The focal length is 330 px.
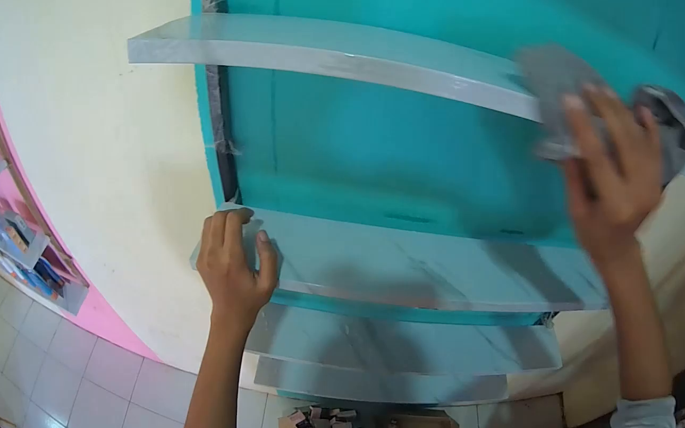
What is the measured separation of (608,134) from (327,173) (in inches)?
11.68

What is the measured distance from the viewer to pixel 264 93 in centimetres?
31.2

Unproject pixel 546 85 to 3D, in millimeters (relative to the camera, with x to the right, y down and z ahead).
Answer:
(121, -75, 156)

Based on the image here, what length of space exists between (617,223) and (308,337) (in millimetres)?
479

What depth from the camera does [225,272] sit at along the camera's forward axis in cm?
28.4

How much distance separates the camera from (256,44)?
0.532 ft

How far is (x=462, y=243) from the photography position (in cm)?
39.3

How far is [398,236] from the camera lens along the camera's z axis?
39.4 centimetres

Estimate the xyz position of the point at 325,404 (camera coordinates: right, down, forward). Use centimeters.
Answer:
(-7.3, 71.3, 107.2)

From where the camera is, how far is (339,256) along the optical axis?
356mm

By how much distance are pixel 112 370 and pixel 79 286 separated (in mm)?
702

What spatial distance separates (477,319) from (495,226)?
0.25m

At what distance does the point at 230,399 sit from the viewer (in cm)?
30.5

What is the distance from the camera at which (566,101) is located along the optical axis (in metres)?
0.15

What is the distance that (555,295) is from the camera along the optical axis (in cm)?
33.4

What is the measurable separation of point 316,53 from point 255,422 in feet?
4.54

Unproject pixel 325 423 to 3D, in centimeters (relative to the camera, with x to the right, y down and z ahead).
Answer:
(-6.9, 72.2, 95.6)

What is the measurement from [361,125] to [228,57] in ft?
0.62
